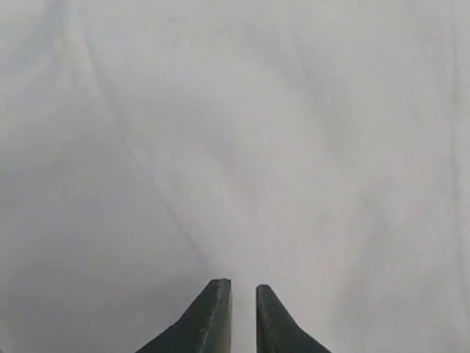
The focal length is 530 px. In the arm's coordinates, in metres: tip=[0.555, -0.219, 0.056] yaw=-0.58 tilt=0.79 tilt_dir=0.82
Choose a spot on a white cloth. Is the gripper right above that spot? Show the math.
White cloth: at (369, 135)
Going straight down, the gripper lands at: (223, 271)
Offset right in the picture ~ 0.051 m
Offset up in the picture ~ 0.048 m
Picture right, in the arm's axes = (cos(yaw), sin(yaw)) = (cos(-0.58), sin(-0.58)) = (0.836, -0.548)
Picture up, in the arm's axes = (-sin(yaw), cos(yaw)) = (0.548, 0.836)
Move = offset right * picture right + offset up * picture up = 0.051 * (0.836, -0.548) + 0.048 * (0.548, 0.836) = (0.069, 0.012) m
Target = tip + move = (0.555, -0.219) + (0.069, 0.012) = (0.624, -0.207) m
Length of the move = sqrt(0.069**2 + 0.012**2) = 0.070 m
Lined up (within 0.02 m)? 0.070 >= 0.02, so no
